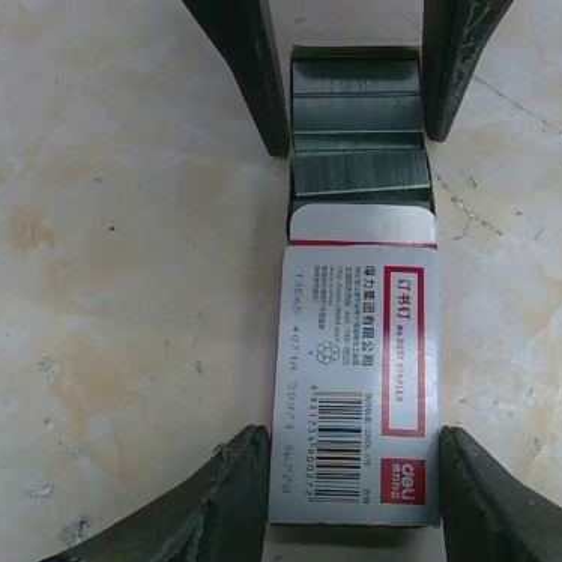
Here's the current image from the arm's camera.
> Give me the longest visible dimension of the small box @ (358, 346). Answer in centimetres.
7.9 centimetres.
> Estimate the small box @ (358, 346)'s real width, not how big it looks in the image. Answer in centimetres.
3.7 centimetres.
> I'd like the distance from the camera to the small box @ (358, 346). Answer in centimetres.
15.3 centimetres.
